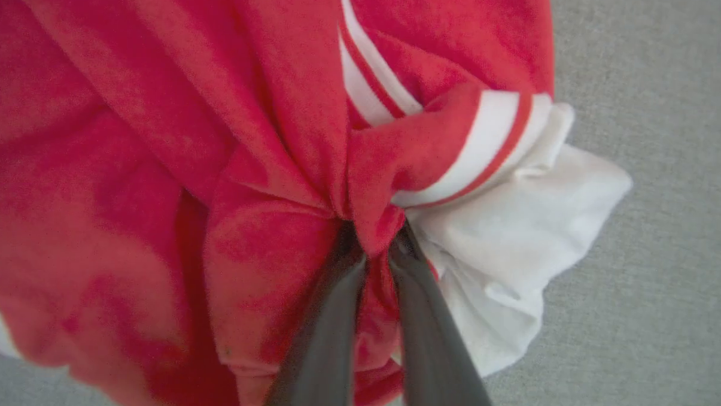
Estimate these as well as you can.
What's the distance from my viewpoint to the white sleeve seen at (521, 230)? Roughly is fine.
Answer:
Roughly 3 inches.
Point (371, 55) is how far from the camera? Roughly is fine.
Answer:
Roughly 4 inches.
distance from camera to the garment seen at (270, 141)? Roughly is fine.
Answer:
Roughly 3 inches.
